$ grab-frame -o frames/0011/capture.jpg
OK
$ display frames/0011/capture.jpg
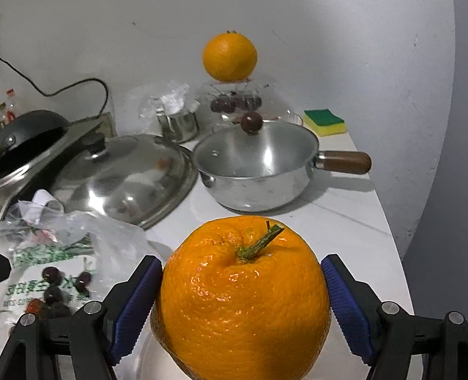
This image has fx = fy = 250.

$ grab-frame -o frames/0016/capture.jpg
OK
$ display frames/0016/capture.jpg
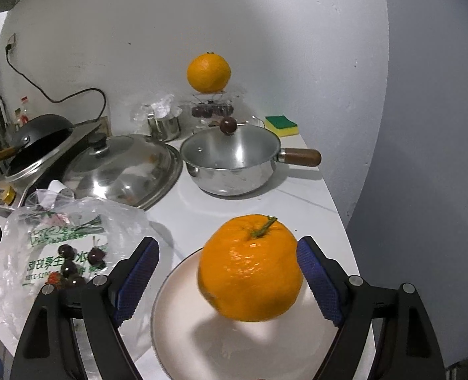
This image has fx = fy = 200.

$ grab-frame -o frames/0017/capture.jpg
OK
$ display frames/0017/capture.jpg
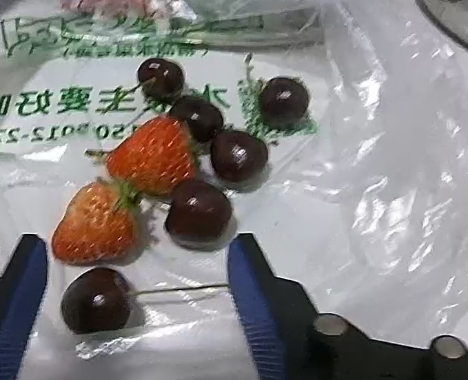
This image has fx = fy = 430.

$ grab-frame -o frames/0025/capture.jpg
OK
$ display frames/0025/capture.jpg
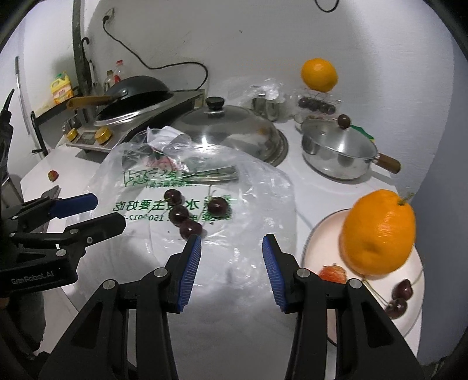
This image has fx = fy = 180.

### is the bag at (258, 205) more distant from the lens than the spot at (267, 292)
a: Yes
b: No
a

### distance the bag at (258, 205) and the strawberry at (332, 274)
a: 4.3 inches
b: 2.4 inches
a

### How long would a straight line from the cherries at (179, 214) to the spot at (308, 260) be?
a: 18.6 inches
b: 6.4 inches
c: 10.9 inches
b

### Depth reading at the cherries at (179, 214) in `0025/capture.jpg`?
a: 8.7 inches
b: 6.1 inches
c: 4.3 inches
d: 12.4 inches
a

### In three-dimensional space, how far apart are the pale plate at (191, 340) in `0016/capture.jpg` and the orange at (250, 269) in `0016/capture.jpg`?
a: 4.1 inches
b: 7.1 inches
a

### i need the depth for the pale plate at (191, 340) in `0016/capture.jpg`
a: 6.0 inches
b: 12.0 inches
a

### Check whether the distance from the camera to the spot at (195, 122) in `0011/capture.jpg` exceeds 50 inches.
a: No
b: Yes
a

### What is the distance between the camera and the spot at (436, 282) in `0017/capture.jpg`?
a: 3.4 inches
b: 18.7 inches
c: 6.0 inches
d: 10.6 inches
c

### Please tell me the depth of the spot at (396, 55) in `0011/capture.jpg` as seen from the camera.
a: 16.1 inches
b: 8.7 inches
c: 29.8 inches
a

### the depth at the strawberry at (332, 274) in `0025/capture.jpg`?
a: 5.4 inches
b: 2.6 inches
a

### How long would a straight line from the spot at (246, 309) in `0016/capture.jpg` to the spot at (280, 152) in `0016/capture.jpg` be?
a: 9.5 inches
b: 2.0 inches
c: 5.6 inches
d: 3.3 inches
a

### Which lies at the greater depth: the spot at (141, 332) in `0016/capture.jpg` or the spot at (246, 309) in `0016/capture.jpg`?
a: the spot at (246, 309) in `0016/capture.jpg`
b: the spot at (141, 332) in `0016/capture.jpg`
b

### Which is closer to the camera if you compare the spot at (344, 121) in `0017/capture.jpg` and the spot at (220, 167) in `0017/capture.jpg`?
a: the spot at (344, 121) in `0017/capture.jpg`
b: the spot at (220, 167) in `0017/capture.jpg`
b

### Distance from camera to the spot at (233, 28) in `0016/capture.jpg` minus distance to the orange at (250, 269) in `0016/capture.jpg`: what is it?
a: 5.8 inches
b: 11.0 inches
b

